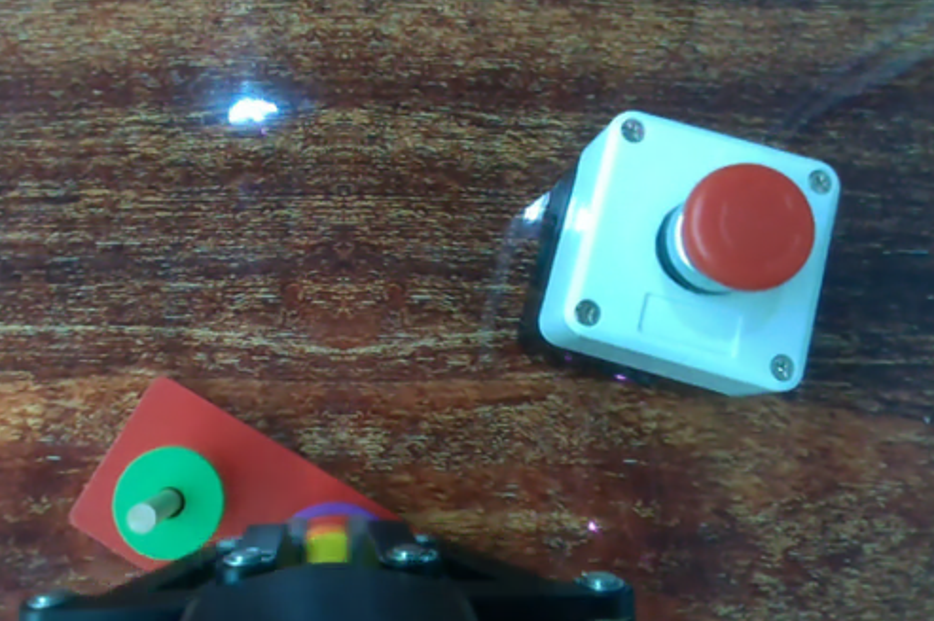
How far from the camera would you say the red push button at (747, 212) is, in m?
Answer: 0.221m
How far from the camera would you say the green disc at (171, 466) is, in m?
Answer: 0.253m
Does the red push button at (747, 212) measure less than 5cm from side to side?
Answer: yep
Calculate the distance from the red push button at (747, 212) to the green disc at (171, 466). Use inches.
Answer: 6.8in
